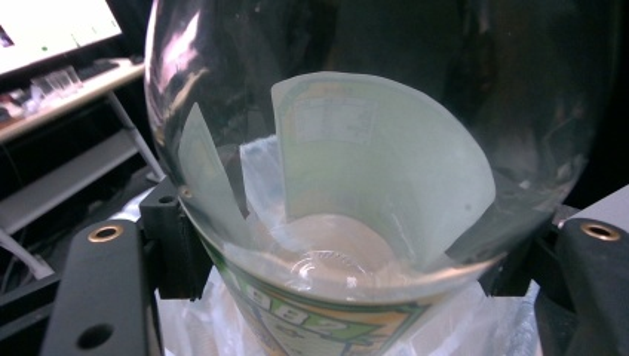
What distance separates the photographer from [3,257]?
142.5 cm

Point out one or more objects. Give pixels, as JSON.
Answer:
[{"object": "bottle", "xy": [371, 184]}]

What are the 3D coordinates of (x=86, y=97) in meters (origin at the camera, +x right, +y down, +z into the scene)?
(-0.892, -0.318, 1.250)

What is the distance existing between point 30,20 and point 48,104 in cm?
59.3

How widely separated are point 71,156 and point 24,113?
53.9 cm

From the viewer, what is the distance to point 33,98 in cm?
123.8

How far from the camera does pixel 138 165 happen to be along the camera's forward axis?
190.1cm

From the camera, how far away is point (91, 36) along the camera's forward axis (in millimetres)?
1656

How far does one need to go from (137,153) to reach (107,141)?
0.164m

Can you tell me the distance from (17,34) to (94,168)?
0.663 meters

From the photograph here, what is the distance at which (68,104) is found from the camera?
120.4 cm

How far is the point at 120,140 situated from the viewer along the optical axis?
175.6cm

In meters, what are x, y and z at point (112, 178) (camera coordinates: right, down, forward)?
(-1.143, 0.002, 1.805)

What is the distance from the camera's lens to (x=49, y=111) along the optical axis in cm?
116.6

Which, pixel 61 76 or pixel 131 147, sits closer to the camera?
pixel 61 76

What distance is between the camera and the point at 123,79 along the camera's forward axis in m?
1.360
